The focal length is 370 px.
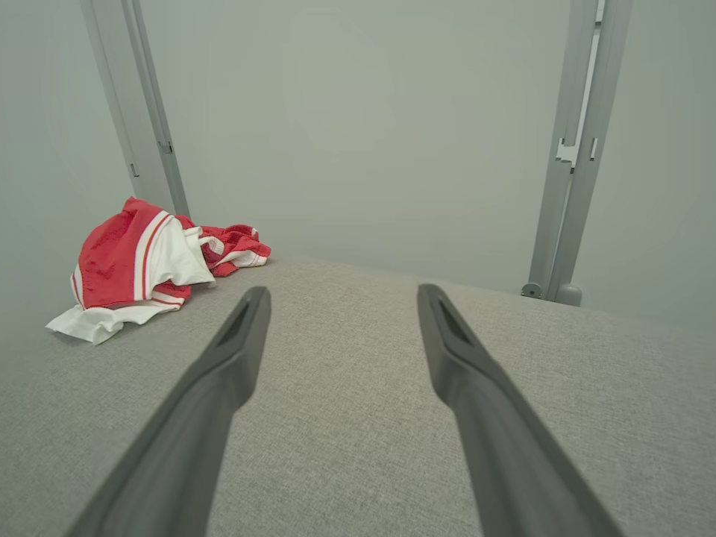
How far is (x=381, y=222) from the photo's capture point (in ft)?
2.472

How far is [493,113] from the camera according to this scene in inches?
23.09

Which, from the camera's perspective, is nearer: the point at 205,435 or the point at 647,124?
the point at 205,435

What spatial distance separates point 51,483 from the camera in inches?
9.24

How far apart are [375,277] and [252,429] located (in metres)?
0.267

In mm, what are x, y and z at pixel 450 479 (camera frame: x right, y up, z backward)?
(58, -132, -232)

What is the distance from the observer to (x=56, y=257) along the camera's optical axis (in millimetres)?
710

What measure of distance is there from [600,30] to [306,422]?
59.3cm

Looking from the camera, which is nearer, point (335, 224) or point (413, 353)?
point (413, 353)

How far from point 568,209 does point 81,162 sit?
3.115ft

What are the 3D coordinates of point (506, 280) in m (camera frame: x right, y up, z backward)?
(0.272, -0.022, -0.696)

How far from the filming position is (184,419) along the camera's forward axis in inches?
2.61

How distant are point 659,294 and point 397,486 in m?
0.598

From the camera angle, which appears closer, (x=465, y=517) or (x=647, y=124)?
(x=465, y=517)

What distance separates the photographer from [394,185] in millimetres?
708

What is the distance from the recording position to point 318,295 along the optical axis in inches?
17.27

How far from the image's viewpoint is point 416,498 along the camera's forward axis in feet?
0.728

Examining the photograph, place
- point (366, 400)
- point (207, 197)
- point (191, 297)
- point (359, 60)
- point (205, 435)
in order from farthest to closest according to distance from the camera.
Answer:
point (207, 197)
point (359, 60)
point (191, 297)
point (366, 400)
point (205, 435)

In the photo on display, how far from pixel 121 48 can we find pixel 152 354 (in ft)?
2.733

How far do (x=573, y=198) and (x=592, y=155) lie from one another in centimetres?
6.9

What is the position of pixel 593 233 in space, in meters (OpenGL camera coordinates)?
(0.378, 0.057, -0.614)

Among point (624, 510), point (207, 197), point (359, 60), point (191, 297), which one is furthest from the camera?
point (207, 197)

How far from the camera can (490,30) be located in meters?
0.535
